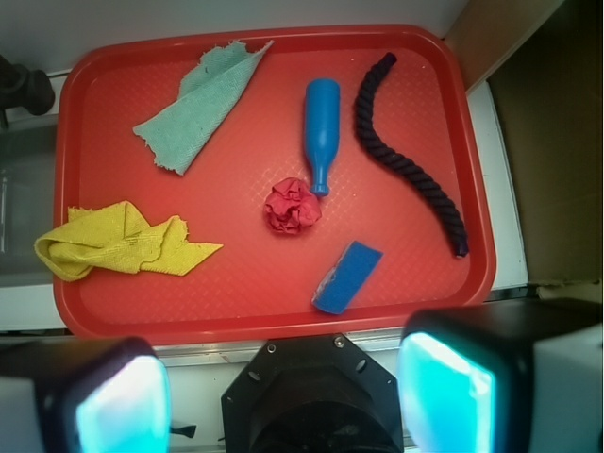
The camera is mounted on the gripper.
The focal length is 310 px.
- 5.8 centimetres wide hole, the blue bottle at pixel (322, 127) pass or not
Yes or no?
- yes
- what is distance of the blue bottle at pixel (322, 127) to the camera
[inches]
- 10.7 inches
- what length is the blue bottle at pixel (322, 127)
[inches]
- 4.2 inches
